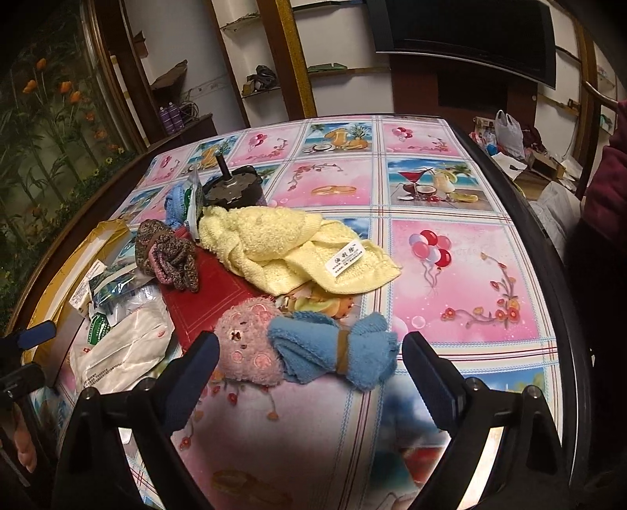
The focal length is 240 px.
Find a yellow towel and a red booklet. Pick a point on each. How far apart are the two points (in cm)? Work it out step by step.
Yellow towel: pixel (279, 248), depth ≈ 18.4 cm
Red booklet: pixel (196, 312), depth ≈ 16.7 cm
Difference in the image plane ≈ 7.9 cm
Depth difference = 18.4 − 16.7 = 1.7 cm
Distance = √(difference in the image plane² + depth difference²) = √(7.9² + 1.7²) = 8.1 cm
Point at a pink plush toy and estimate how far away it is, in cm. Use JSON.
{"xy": [247, 353], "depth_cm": 13.3}
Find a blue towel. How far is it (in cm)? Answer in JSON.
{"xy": [305, 340], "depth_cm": 12.3}
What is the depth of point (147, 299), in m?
0.20
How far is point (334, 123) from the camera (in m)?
0.42
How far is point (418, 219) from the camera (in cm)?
21.6
